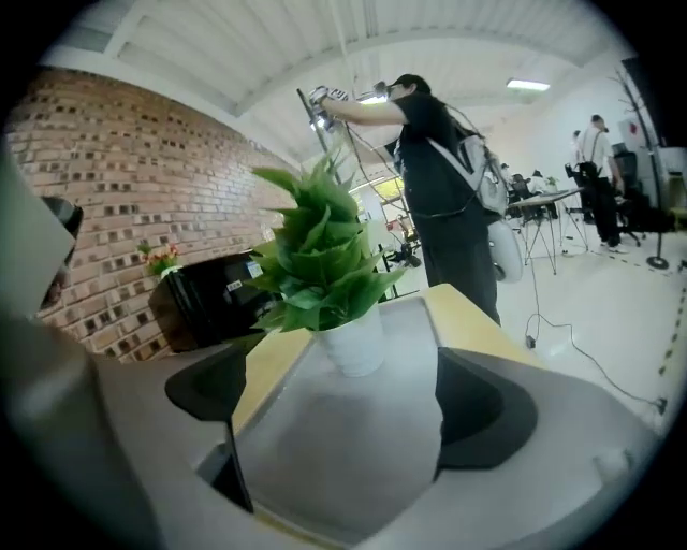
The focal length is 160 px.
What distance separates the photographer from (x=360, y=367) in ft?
0.69
